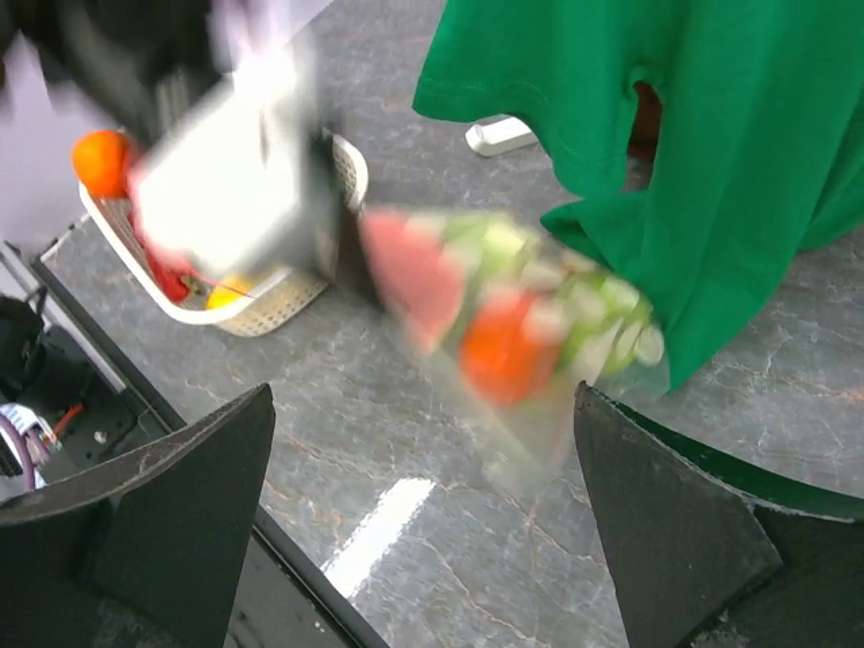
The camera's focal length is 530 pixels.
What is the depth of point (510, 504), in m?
0.420
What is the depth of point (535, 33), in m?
0.228
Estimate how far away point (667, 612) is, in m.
0.092
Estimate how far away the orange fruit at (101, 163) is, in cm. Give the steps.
True span ≈ 7.3 cm
Edge pixels: (101, 130), (101, 197)
Apparent span = 197 - 130 = 67 px
Distance = focal length × true span / apparent span = 530 × 7.3 / 67 = 57.7 cm
